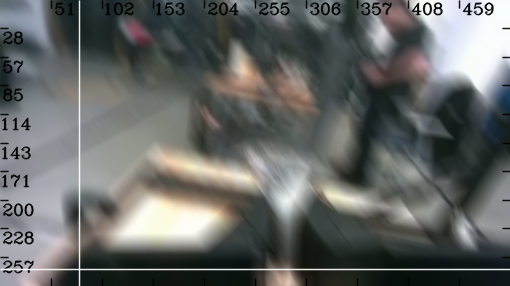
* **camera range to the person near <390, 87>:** 1.95 metres
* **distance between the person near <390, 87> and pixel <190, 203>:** 1.88 metres
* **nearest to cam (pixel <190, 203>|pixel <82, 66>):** Pixel <190, 203>
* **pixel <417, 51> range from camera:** 1.80 metres
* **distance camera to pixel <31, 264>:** 1.24 metres
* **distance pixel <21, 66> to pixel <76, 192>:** 2.83 metres
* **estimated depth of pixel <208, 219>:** 0.57 metres
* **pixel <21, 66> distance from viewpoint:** 3.36 metres
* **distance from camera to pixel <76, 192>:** 1.73 metres
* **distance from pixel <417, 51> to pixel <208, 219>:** 1.93 metres
